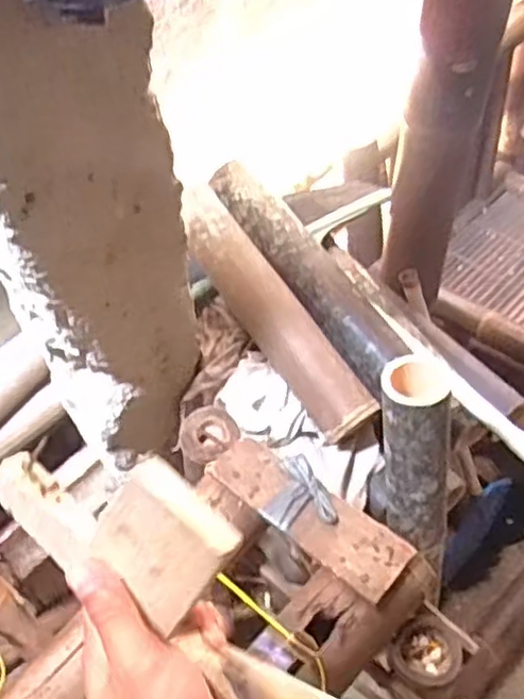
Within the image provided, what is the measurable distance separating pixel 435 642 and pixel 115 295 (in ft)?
1.44

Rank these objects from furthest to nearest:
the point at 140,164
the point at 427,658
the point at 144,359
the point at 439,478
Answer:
the point at 144,359, the point at 439,478, the point at 140,164, the point at 427,658

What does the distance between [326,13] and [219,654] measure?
1.73 m

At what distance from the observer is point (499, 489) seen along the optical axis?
1481 millimetres

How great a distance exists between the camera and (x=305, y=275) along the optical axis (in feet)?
2.93

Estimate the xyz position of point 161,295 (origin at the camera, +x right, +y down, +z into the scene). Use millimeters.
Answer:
(-110, -59, 791)

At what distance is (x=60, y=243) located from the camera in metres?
0.63

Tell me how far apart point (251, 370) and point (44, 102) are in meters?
0.43

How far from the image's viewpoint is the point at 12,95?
520 mm

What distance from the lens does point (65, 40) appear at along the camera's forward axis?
1.736 feet

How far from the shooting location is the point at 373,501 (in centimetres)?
86.8

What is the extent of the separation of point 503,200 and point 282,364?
1.12m

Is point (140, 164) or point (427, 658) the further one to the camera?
point (140, 164)

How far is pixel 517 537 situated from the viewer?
4.990 feet

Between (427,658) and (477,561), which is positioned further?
(477,561)

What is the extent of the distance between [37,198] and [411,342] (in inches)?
19.63

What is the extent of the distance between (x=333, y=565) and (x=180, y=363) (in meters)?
0.39

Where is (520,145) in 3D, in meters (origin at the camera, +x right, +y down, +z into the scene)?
(0.611, -0.482, 1.723)

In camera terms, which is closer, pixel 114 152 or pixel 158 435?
pixel 114 152

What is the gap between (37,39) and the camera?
20.10 inches

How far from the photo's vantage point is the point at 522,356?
1286 mm

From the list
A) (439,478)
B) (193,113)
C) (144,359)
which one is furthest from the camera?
(193,113)

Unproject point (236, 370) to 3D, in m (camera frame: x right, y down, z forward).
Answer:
(-0.032, 0.026, 0.895)
